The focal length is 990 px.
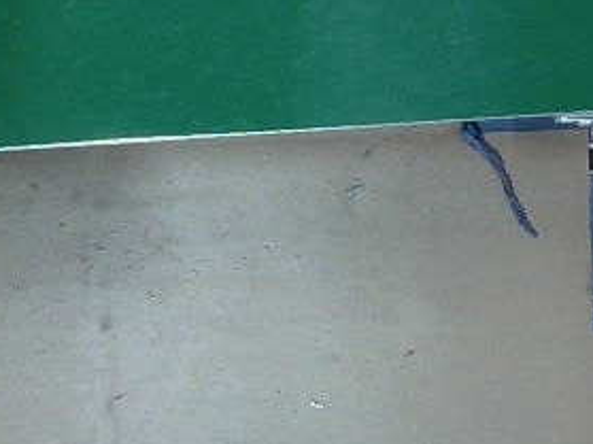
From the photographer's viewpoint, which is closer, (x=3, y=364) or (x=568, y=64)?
(x=568, y=64)

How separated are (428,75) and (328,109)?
4.3 cm

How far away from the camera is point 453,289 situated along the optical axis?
18.61 inches

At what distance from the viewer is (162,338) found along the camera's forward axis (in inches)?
20.03

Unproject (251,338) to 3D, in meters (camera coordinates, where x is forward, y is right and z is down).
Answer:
(0.498, -0.021, 0.057)

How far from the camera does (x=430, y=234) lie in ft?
1.550

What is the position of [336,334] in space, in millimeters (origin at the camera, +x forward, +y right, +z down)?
(488, 20, 54)

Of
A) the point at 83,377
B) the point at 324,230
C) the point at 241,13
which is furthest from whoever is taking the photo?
the point at 83,377

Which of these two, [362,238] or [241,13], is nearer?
[241,13]

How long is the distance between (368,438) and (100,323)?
14.3cm

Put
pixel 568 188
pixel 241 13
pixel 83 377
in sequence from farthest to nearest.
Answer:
pixel 83 377 > pixel 568 188 > pixel 241 13

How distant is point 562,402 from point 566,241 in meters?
0.077

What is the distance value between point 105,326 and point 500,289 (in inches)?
7.70

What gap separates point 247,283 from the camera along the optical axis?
0.496 metres

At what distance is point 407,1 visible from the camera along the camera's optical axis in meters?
0.391

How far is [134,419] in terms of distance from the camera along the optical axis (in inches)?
20.33

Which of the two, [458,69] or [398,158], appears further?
[398,158]

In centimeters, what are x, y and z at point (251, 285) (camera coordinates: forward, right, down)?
(49.5, -2.1, 3.1)

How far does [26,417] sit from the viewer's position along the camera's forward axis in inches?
20.83

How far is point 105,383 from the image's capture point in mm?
518

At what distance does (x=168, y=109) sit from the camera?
0.417 metres

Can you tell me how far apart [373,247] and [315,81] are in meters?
0.108

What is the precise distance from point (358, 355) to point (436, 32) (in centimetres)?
17.3
